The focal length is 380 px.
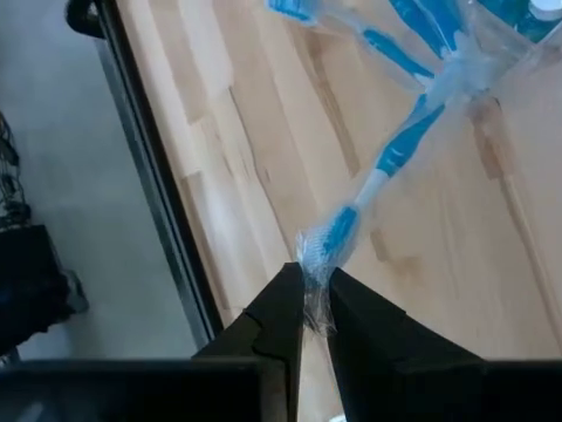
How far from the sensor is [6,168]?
255.5 centimetres

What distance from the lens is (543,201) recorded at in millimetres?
278

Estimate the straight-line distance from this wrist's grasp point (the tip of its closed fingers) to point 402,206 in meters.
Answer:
0.25

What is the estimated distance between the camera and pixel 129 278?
213.2cm

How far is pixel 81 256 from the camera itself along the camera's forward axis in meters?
2.36

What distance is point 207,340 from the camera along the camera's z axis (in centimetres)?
48.8

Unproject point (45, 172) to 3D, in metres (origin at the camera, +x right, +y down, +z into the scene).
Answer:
(-1.505, -0.243, 2.389)

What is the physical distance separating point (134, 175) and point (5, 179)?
1276 millimetres

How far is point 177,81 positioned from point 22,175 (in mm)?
2658

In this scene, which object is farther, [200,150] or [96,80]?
[96,80]

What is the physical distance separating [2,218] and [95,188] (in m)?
0.82

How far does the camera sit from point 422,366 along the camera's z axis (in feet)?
0.18

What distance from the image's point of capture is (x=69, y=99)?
209.8cm

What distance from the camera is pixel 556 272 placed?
0.28 meters

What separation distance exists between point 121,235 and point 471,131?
6.847 feet

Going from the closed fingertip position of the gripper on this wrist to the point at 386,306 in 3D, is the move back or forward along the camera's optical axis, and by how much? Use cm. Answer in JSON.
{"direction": "back", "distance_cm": 3.0}

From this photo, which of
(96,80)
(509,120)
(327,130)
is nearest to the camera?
(509,120)

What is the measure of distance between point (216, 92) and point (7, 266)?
2465mm

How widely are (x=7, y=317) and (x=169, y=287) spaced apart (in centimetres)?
113.3

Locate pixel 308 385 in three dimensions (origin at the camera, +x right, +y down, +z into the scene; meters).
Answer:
(0.031, 0.200, 0.432)

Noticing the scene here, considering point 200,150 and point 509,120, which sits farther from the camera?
point 200,150

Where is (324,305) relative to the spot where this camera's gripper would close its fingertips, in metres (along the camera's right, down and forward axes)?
(0.002, 0.004, -0.012)

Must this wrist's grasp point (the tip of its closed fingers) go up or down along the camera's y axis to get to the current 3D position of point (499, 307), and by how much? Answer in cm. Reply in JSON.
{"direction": "down", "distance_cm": 5.9}

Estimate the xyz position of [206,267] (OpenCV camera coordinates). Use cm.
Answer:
(-9.6, 7.3, 48.6)

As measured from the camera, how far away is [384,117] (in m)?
0.33

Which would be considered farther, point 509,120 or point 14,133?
point 14,133

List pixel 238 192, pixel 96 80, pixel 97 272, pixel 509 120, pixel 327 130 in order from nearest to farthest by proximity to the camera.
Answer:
pixel 509 120
pixel 327 130
pixel 238 192
pixel 96 80
pixel 97 272
